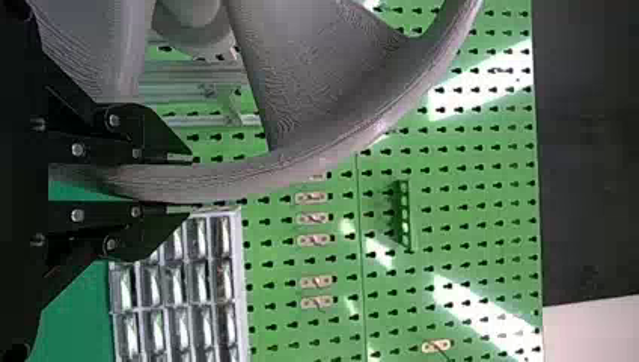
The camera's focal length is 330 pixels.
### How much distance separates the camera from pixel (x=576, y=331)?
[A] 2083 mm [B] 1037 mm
[B]

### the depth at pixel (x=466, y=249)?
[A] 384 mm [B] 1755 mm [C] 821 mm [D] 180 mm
[C]

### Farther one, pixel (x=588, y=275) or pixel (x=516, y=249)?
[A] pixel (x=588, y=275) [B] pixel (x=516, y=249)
[A]

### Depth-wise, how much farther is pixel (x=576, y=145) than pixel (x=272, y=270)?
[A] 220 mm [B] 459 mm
[A]

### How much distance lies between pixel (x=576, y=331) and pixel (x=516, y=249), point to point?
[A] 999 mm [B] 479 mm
[B]

